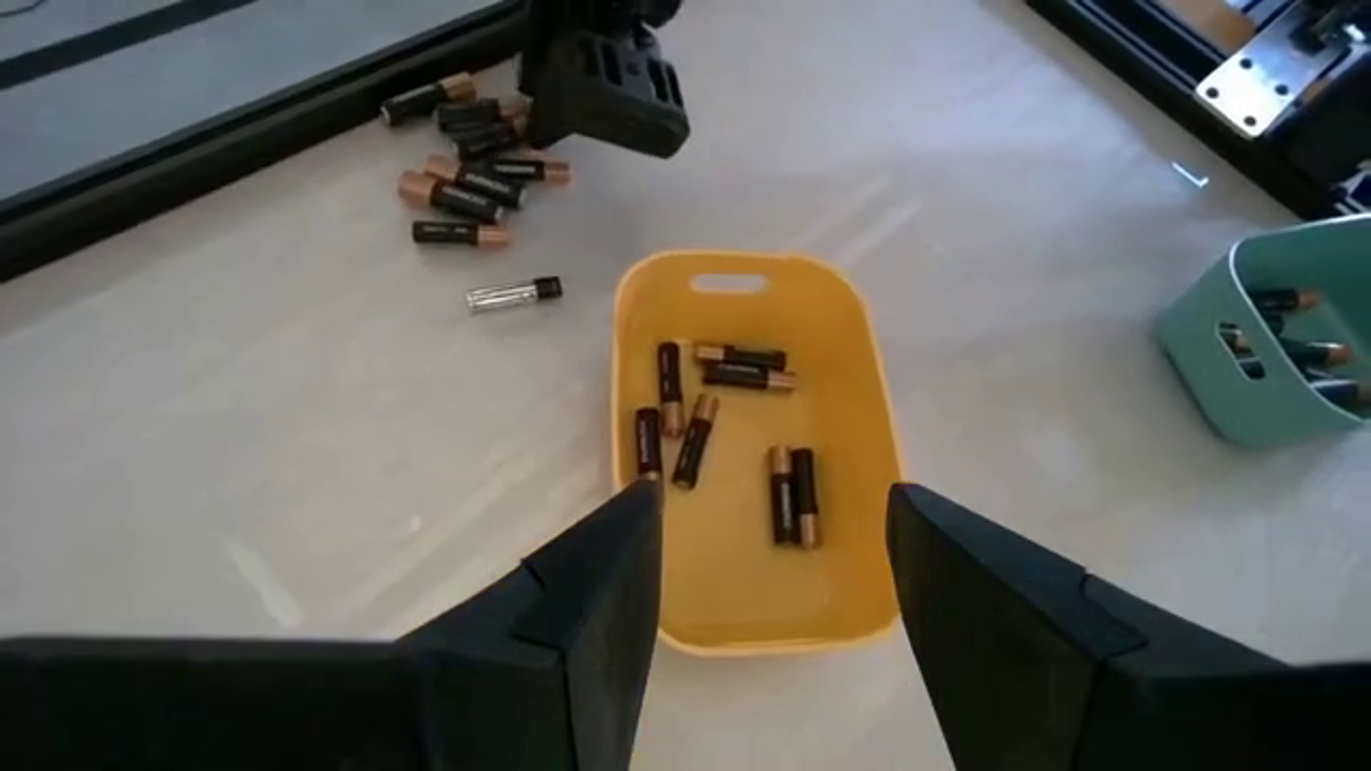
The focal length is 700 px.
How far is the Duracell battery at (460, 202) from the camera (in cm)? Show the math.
Actual span ≈ 5.0 cm
Opposite edges: (398, 182), (500, 216)
Apparent span = sqrt((500 - 398)^2 + (216 - 182)^2) = 108 px
Depth = focal length * actual span / apparent span = 700 * 5.0 / 108 = 32.4 cm
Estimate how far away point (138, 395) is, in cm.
27.8
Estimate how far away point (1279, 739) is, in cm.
4.2
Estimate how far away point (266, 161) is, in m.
0.330
